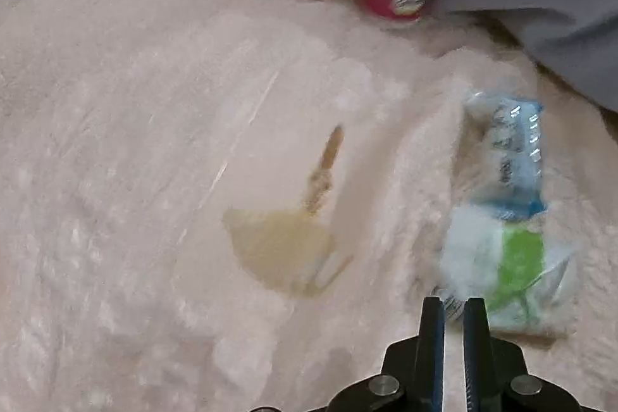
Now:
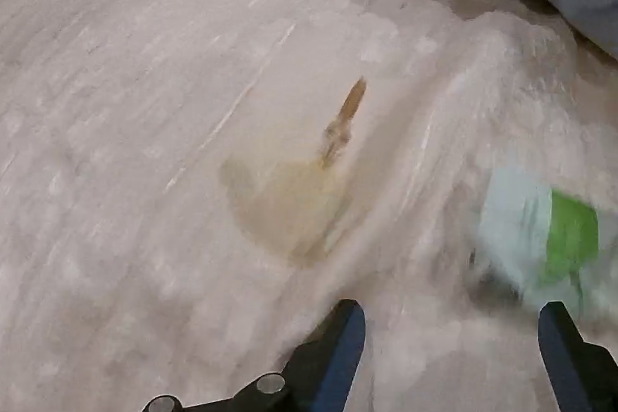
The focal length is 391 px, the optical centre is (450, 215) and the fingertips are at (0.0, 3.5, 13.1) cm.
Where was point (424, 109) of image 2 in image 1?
[395, 153]
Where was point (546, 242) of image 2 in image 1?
[498, 270]
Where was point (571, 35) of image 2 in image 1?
[532, 68]
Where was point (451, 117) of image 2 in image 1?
[419, 159]
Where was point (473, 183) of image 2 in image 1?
[438, 222]
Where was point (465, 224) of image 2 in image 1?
[430, 261]
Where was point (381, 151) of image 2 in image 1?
[359, 195]
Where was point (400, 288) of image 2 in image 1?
[380, 317]
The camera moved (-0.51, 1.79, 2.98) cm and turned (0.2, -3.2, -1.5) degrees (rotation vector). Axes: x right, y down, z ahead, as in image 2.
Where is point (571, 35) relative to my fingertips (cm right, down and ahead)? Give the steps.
In image 1: (532, 68)
Lens distortion: too large to triangulate
Depth by eye ≈ 25.7 cm
Right of the camera ≈ 8.9 cm
Down from the camera ≈ -13.3 cm
From the fingertips = (right, down, depth) − fingertips = (8.9, -13.3, 25.7) − (0.0, 3.5, 13.1) = (8.9, -16.8, 12.6) cm
If I closed now, would that point be between the fingertips? no
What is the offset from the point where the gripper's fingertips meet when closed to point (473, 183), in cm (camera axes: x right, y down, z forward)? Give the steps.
In image 1: (438, 222)
Lens distortion: small
Without the rotation = (438, 222) rotated by (-0.2, 3.2, 1.5) degrees = (460, 223)
Shift in y = 223 − 183 = 40 px
Pixels from centre = 223 − 215 = 8 px
Depth = (focal length × move down − pixels from centre × move ahead) / shift = (391 × 1.79 − 8 × 2.98) / 40 = (699.89 − 23.84) / 40 = 676.05 / 40 = 16.9 cm
Right of the camera = (x − centre x) × depth / focal length = (473 − 450) × 16.9 / 391 = 1.0 cm
Down from the camera = (y − centre y) × depth / focal length = (183 − 215) × 16.9 / 391 = -1.4 cm
From the fingertips = (right, down, depth) − fingertips = (1.0, -1.4, 16.9) − (0.0, 3.5, 13.1) = (1.0, -4.9, 3.8) cm
If I closed now, would that point be between the fingertips? no
